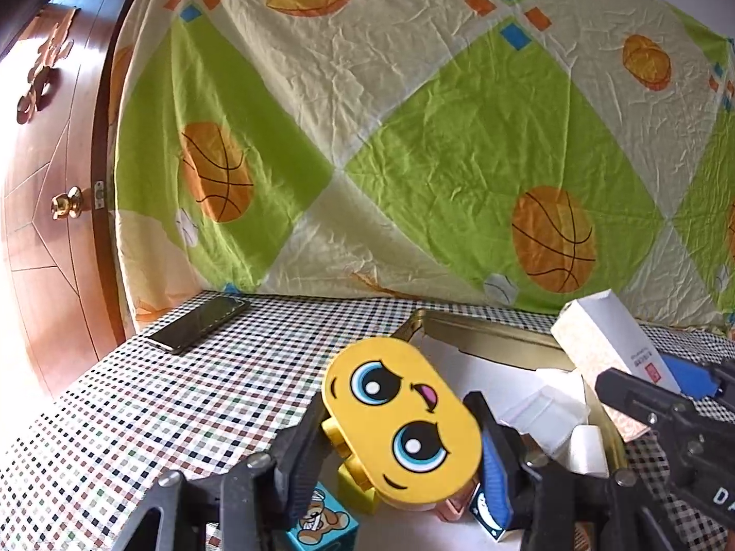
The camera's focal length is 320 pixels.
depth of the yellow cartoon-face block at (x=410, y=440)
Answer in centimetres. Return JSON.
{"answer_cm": 9.0}
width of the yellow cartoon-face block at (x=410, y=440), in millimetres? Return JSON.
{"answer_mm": 42}
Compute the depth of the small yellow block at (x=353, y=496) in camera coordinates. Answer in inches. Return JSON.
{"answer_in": 6.3}
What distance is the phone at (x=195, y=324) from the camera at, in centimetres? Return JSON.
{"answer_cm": 36.7}
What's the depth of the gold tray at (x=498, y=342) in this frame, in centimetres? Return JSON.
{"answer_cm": 32.8}
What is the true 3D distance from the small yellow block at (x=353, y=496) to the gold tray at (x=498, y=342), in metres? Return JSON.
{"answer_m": 0.229}
